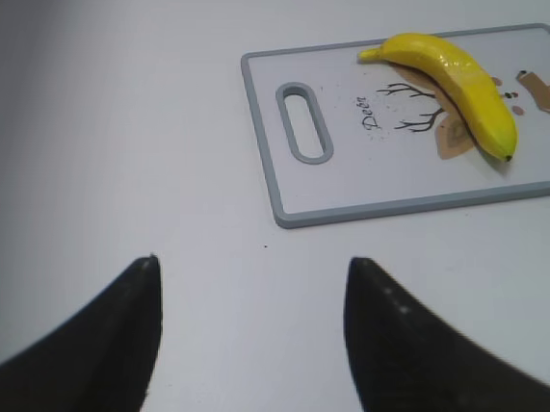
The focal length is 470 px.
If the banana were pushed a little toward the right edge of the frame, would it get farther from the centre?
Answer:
yes
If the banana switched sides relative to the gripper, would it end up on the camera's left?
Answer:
yes
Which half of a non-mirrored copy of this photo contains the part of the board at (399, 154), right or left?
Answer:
right
